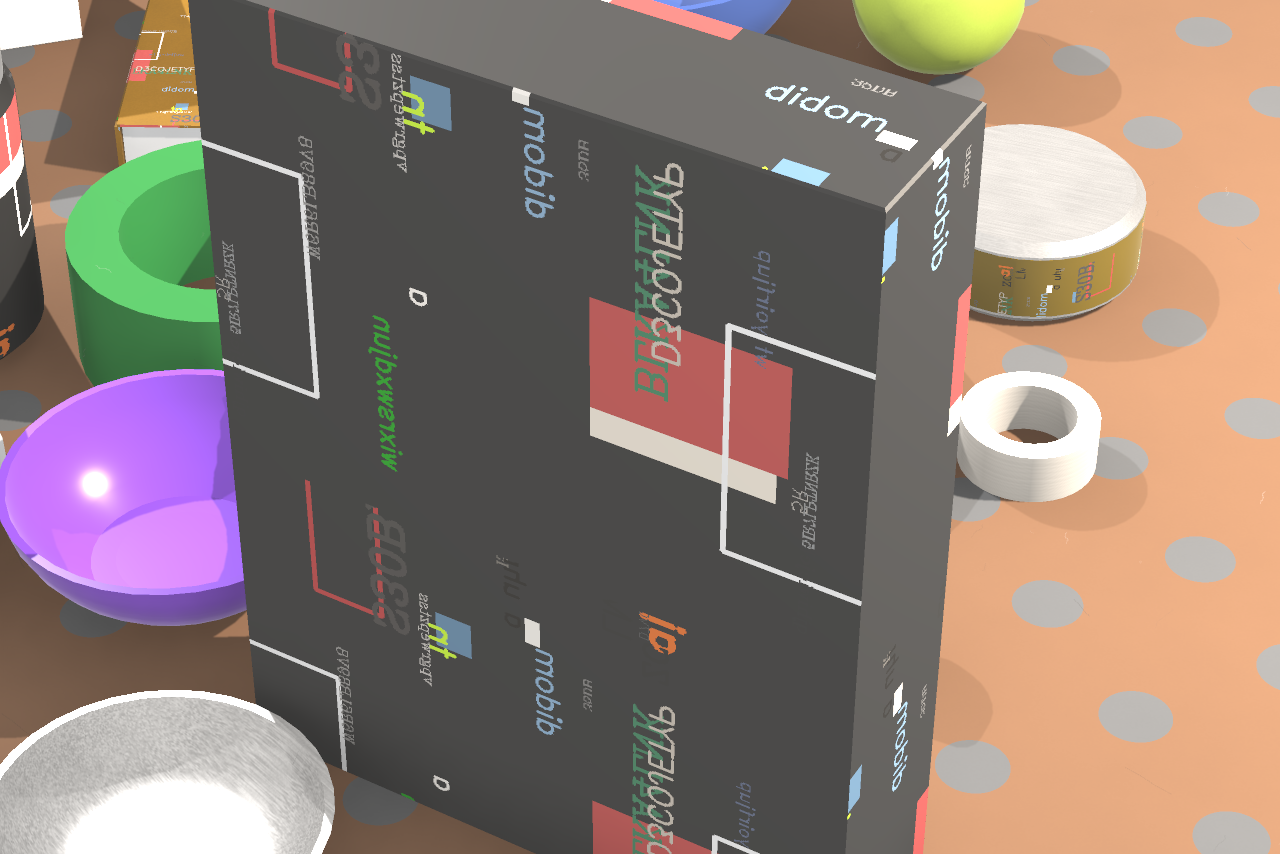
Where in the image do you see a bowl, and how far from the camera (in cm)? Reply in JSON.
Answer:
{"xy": [132, 499], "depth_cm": 107.8}

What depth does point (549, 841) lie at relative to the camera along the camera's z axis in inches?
37.45

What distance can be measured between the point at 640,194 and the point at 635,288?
0.029 m

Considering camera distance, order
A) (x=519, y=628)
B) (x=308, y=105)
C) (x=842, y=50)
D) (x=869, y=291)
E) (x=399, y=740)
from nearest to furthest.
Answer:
(x=869, y=291) → (x=308, y=105) → (x=519, y=628) → (x=399, y=740) → (x=842, y=50)

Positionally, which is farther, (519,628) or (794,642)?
(519,628)

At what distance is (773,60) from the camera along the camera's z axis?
80.2 cm

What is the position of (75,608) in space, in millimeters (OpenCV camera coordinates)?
(-184, 59, 1044)

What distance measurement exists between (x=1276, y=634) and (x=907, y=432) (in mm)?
268

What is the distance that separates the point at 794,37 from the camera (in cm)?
132.0

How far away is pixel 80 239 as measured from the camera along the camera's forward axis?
3.684 feet

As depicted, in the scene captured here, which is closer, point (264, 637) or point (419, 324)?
point (419, 324)

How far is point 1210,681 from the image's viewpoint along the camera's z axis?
1.019 m

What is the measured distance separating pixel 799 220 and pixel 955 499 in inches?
13.32

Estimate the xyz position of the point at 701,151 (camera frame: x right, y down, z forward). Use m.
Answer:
(0.015, -0.066, 0.771)

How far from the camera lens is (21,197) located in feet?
3.676

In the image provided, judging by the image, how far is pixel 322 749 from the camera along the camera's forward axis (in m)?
0.985

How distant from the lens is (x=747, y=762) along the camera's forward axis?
88.5 cm
